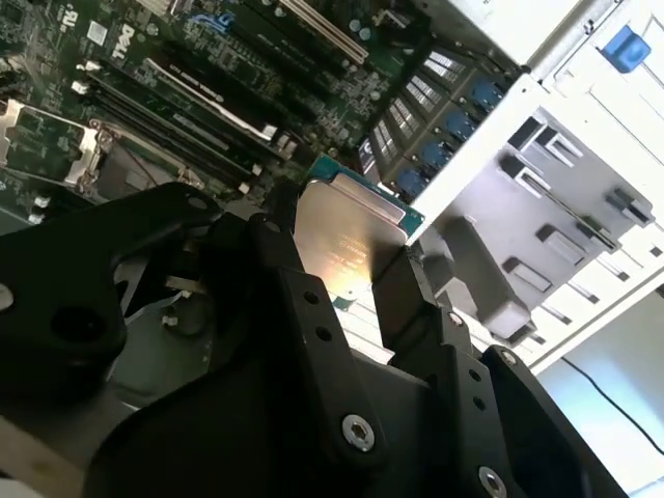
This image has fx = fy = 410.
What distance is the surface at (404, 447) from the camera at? 2.8 in.
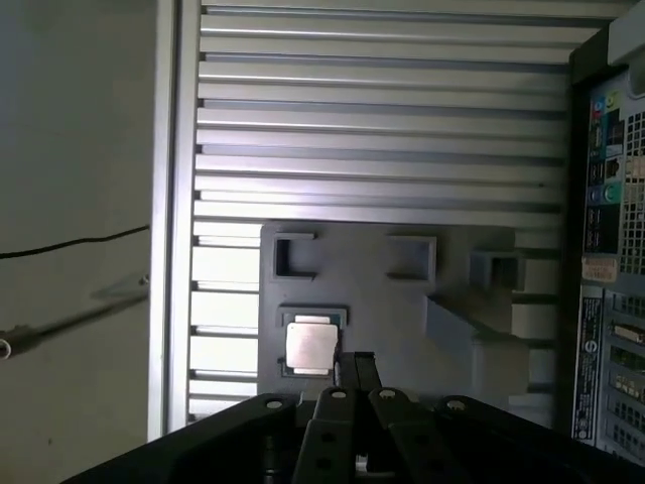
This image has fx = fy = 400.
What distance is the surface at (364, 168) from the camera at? 13.5 in.
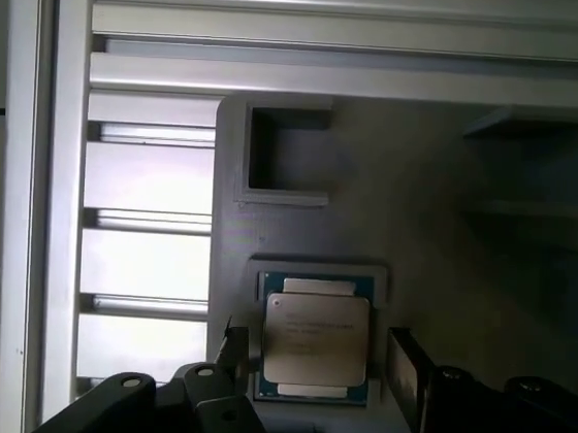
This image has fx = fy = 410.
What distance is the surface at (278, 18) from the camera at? 7.1 in.
